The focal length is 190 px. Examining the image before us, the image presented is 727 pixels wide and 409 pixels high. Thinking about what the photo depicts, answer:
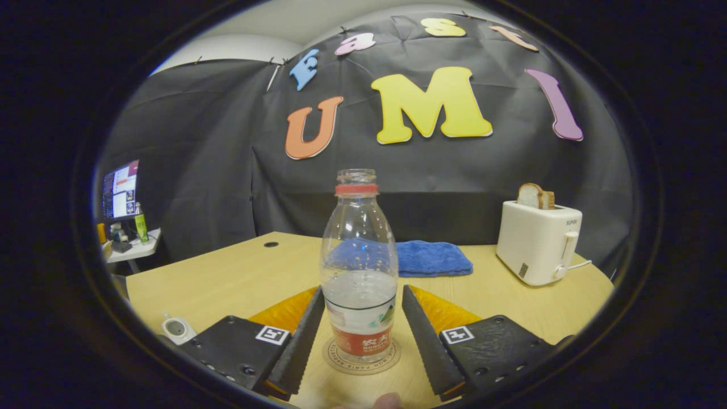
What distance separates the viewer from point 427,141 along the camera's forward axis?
0.487 metres

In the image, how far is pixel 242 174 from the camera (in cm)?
91.6

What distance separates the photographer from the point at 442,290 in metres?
0.294

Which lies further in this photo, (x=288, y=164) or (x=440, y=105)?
(x=288, y=164)

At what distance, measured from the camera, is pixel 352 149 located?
0.608m

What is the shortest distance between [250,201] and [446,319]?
1.169 m

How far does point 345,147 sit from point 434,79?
43.3 centimetres

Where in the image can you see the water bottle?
(358,266)

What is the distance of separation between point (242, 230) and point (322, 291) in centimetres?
107.2

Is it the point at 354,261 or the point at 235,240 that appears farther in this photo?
the point at 235,240

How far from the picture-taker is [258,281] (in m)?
0.330

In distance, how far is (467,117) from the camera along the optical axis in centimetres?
40.9

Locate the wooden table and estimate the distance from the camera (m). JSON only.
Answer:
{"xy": [238, 278], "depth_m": 0.329}

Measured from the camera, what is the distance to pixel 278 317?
0.279 ft

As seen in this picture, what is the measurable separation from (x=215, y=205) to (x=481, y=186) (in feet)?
4.135

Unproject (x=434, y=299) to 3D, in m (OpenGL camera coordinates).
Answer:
(0.051, -0.075, -0.112)

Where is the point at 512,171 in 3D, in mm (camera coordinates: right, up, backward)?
(405, 115, -371)

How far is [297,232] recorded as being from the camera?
2.585 feet

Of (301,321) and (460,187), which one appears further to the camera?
(460,187)
